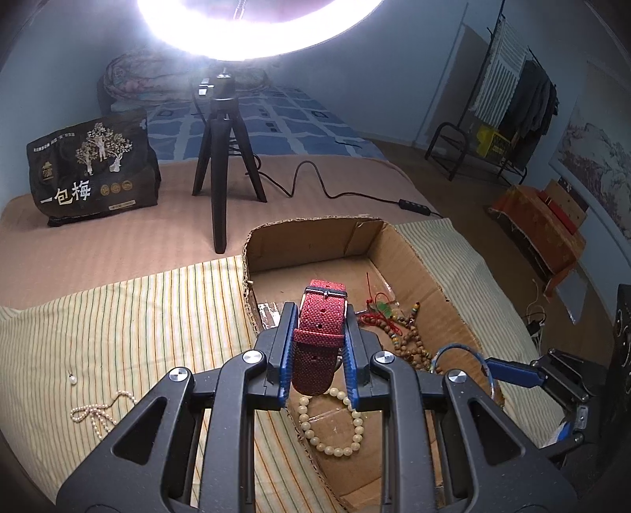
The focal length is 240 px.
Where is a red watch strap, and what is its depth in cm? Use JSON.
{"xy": [318, 335], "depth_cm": 9.3}
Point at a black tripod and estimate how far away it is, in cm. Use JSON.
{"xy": [224, 120], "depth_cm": 22.2}
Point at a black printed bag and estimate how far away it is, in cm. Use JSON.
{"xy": [123, 177], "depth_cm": 24.3}
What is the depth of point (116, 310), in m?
0.18
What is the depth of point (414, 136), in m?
1.82
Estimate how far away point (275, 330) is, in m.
0.10
